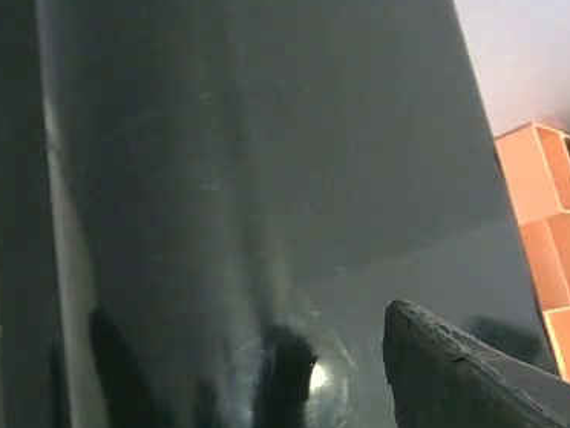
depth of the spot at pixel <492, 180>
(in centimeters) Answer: roughly 26.2cm
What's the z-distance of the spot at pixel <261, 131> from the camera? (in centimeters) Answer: roughly 16.5cm
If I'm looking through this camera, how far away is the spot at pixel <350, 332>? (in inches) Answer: roughly 6.5in
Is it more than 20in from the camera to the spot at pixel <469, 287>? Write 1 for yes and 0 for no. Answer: 0
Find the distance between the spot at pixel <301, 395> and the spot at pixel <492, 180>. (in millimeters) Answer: roughly 147mm
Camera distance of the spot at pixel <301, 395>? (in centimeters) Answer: roughly 14.6cm
